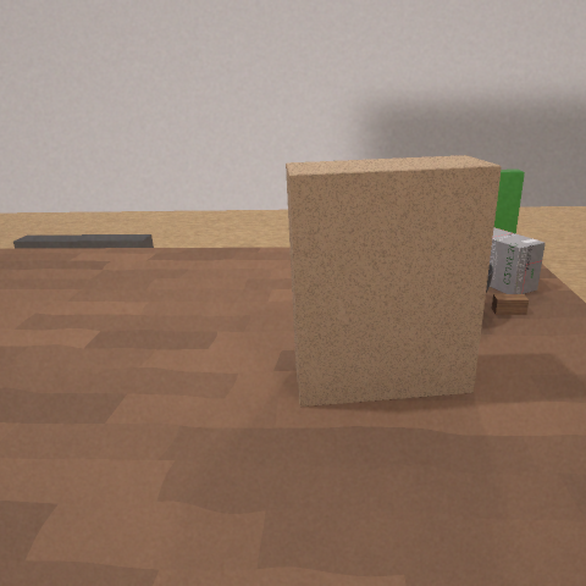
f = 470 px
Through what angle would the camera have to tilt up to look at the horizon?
~23°.
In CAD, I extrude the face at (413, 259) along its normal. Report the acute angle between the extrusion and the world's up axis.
~90°.
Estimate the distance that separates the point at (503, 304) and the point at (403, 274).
~278 mm.
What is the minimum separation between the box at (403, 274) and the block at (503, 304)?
~140 mm.
